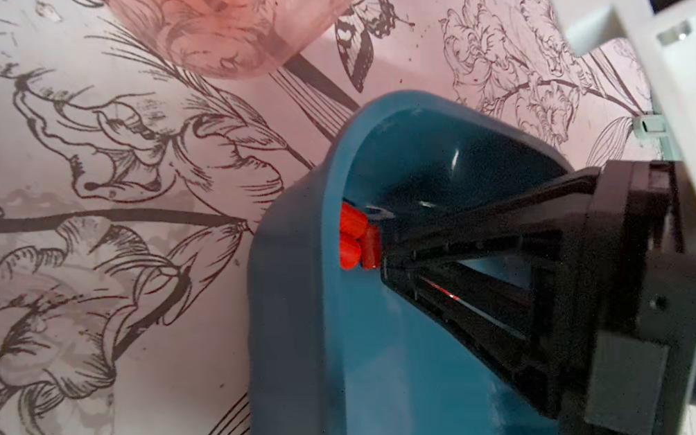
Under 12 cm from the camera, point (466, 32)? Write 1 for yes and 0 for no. 0
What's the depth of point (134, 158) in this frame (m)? It's 0.151 m away.
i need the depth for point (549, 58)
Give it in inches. 14.7 in.
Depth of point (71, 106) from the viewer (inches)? The camera is 5.6 in from point (71, 106).
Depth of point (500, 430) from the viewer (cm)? Close to 22.0 cm.
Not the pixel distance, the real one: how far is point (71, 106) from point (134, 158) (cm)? Roughly 2.1 cm.
